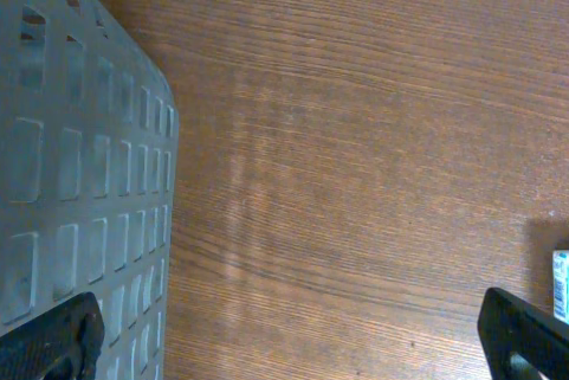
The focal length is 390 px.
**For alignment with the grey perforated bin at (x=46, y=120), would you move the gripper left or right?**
left

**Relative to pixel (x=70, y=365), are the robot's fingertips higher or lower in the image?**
higher

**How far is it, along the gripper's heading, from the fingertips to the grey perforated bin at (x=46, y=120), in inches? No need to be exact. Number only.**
2

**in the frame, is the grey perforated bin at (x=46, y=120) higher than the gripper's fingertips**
yes

